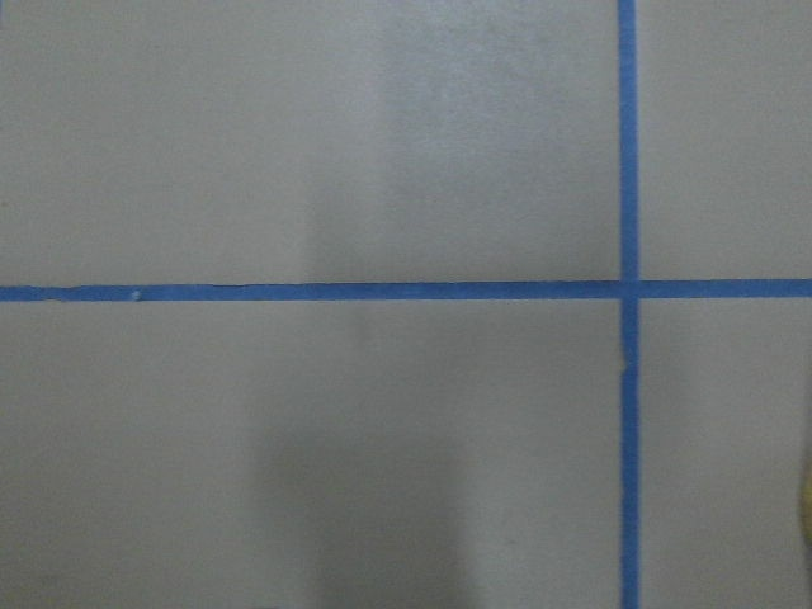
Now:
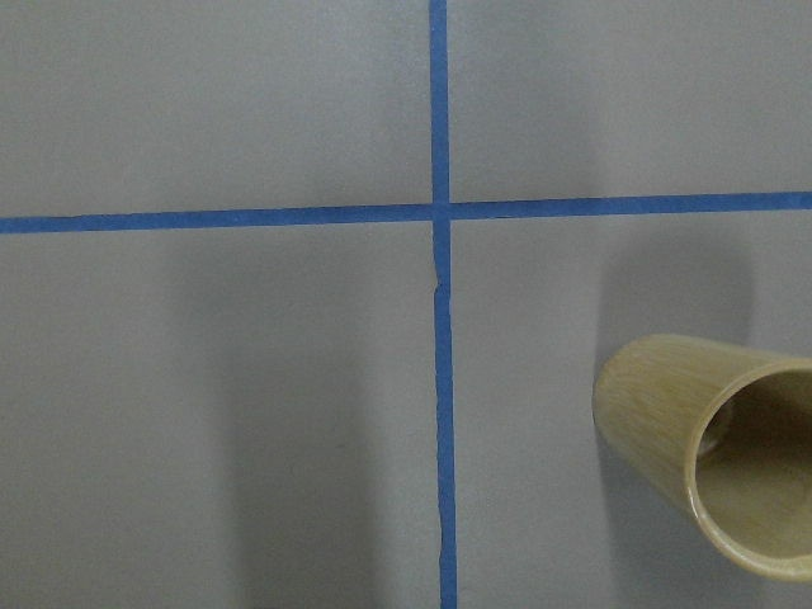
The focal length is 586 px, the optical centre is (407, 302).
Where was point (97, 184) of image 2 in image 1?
[266, 249]
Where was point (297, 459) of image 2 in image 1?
[463, 554]
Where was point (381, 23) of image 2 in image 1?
[568, 97]
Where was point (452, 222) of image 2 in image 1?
[642, 301]
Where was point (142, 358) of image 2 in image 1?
[300, 432]
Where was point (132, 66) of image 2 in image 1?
[310, 133]
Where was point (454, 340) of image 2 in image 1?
[643, 430]
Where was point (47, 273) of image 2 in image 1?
[208, 337]
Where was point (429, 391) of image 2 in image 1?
[613, 485]
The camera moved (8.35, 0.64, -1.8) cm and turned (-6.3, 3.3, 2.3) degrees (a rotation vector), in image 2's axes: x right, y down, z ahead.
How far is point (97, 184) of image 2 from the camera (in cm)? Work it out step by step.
Same point in image 1: (266, 249)
Lens distortion: small
Without the rotation = (266, 249) rotated by (6.3, -3.3, -2.3) degrees = (224, 188)
Parallax in x = 224 − 97 = 127 px
Pixels from centre = 224 − 407 = -183 px
Depth = (focal length × move right − pixels from centre × move ahead) / parallax = (586 × 8.35 − (-183) × (-1.8)) / 127 = (4893.1 − 329.4) / 127 = 4563.7 / 127 = 35.9 cm
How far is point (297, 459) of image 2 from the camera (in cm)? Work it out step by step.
Same point in image 1: (463, 554)
Lens distortion: small
Without the rotation = (463, 554) rotated by (6.3, -3.3, -2.3) degrees = (436, 478)
Parallax in x = 436 − 297 = 139 px
Pixels from centre = 436 − 407 = 29 px
Depth = (focal length × move right − pixels from centre × move ahead) / parallax = (586 × 8.35 − 29 × (-1.8)) / 139 = (4893.1 − (-52.2)) / 139 = 4945.3 / 139 = 35.6 cm
